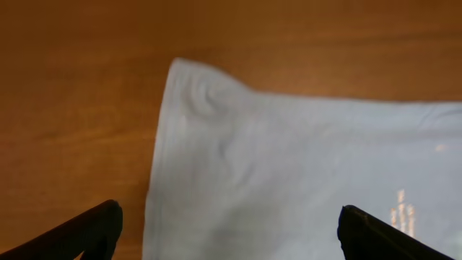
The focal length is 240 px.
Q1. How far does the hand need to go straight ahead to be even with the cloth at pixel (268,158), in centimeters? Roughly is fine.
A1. 13

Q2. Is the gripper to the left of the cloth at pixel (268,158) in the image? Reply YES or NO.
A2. YES

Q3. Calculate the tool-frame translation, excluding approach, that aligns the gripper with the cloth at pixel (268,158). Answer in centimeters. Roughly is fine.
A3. right by 4 and down by 6

